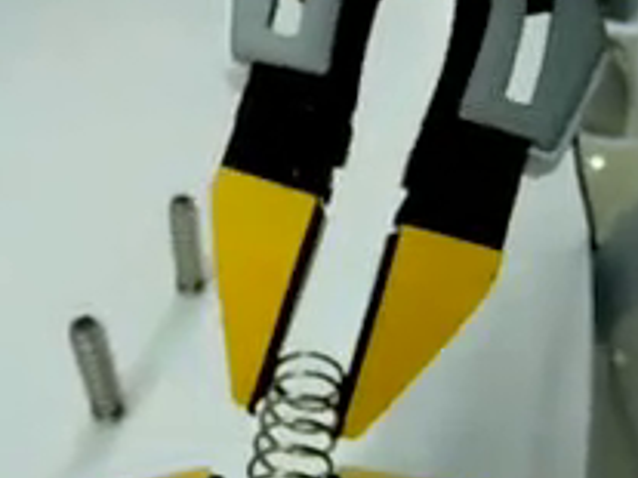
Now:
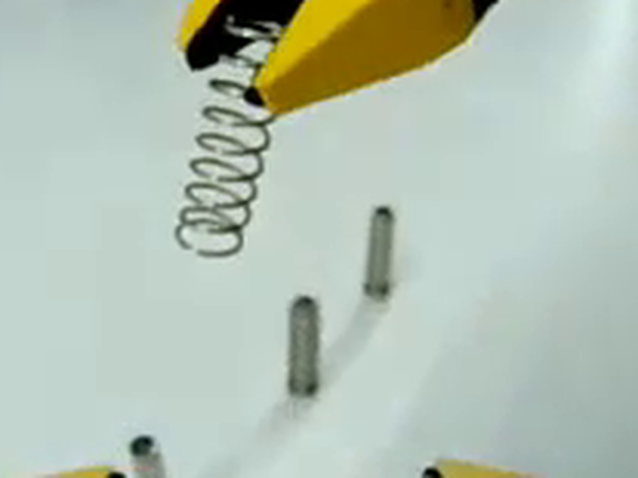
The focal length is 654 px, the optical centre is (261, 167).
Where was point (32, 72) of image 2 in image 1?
out of view
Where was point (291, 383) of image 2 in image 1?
[94, 410]
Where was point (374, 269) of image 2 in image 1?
[185, 265]
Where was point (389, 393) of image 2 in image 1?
[210, 405]
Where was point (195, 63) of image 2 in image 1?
moved
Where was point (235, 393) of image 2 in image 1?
[41, 421]
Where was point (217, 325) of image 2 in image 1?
[21, 344]
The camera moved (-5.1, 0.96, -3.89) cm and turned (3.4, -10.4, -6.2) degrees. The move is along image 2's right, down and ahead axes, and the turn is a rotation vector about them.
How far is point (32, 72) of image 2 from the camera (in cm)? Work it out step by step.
Same point in image 1: out of view, so can't triangulate
Depth by eye ≈ 75.0 cm
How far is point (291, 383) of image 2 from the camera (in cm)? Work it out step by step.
Same point in image 1: (94, 410)
Lens distortion: too large to triangulate
Depth by eye ≈ 31.9 cm
